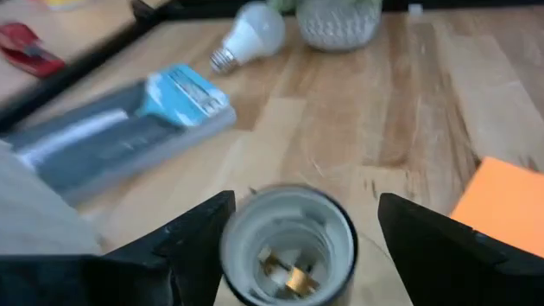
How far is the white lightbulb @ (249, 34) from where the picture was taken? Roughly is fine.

31 centimetres

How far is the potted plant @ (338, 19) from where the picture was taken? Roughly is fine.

28 centimetres

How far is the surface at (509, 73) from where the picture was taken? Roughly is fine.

25 centimetres

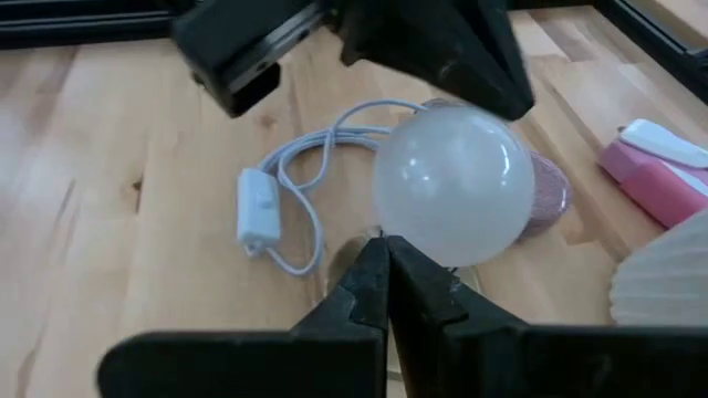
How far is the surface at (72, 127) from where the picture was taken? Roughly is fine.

31 centimetres

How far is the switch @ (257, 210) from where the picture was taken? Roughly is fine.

23 centimetres

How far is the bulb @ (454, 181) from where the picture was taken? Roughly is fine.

12 centimetres

